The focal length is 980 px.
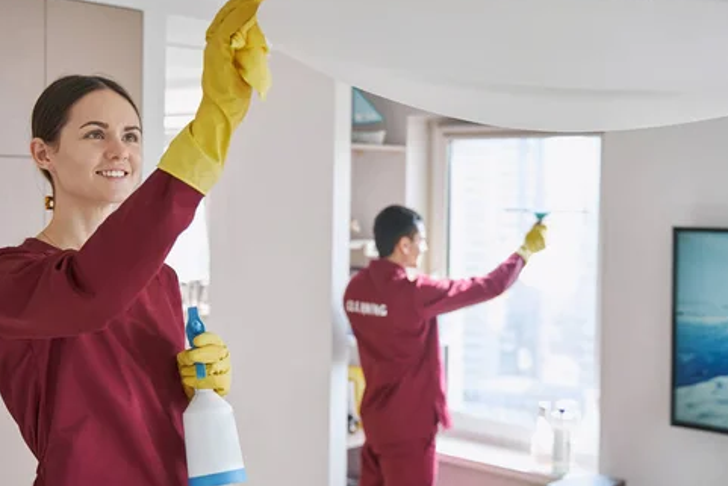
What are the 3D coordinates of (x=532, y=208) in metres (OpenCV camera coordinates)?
(0.75, -0.16, 4.41)

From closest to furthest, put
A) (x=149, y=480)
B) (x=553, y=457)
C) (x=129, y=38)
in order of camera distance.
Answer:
(x=149, y=480) < (x=129, y=38) < (x=553, y=457)

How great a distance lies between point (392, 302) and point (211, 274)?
79cm

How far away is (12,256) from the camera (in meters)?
1.46

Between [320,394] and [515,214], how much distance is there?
1294 mm

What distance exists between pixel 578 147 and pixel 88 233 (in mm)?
2954

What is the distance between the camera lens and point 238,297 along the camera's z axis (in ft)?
13.2

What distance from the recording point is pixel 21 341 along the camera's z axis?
5.06ft

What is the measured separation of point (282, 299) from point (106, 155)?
234cm

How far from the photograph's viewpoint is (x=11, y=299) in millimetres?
1320

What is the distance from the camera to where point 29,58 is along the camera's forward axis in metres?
2.96

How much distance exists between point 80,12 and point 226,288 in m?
1.38

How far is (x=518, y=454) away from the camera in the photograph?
4364mm

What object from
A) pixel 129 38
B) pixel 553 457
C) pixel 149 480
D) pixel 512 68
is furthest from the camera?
pixel 553 457

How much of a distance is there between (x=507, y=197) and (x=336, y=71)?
11.1 feet

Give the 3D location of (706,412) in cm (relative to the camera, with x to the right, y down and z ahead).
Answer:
(122, 60, 356)

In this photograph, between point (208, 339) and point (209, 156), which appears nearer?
point (209, 156)

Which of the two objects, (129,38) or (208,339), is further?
(129,38)

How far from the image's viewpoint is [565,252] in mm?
4270

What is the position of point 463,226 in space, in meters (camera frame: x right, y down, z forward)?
(0.47, -0.08, 4.68)

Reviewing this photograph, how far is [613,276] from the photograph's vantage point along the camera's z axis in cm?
386

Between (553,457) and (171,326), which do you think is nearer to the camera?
(171,326)

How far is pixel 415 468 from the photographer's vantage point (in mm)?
3927
